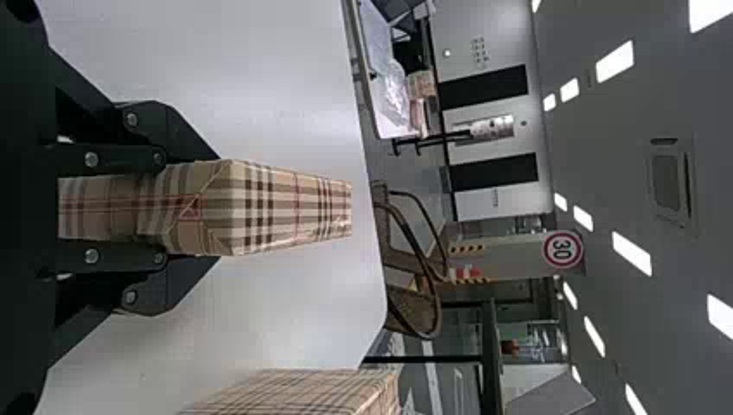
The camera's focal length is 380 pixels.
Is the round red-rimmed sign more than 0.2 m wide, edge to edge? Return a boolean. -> true
